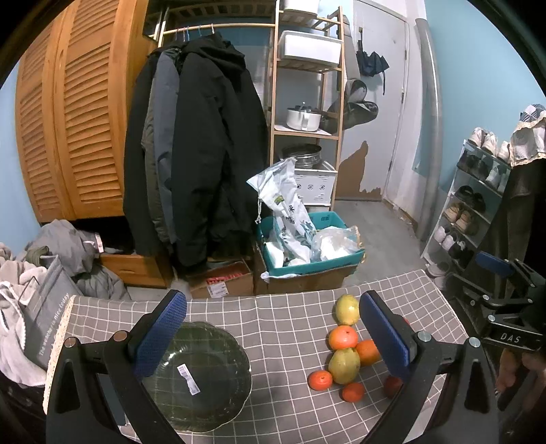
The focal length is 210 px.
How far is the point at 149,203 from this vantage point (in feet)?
1.860

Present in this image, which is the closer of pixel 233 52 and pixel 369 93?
pixel 233 52

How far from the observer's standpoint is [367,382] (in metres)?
0.327

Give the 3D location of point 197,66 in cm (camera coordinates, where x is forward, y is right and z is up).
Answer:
(43.5, -21.4, 47.1)

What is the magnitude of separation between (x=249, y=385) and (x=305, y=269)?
0.405 m

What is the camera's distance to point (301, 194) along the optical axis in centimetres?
86.8

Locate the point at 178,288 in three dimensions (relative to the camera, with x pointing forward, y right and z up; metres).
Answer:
(0.929, -0.458, -0.284)

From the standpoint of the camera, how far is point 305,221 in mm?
800

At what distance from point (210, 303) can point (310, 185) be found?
610 mm

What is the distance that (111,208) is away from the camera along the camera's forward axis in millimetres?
635

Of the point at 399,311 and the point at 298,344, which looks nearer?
the point at 298,344

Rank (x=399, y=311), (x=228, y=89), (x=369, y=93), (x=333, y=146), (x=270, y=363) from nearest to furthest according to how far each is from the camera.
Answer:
1. (x=270, y=363)
2. (x=399, y=311)
3. (x=228, y=89)
4. (x=333, y=146)
5. (x=369, y=93)

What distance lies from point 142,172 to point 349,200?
176.6 cm

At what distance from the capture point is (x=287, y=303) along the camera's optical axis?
1.606 feet

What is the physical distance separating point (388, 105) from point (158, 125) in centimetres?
179.9

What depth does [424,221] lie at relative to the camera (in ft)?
4.423

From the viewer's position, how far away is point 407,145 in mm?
1485
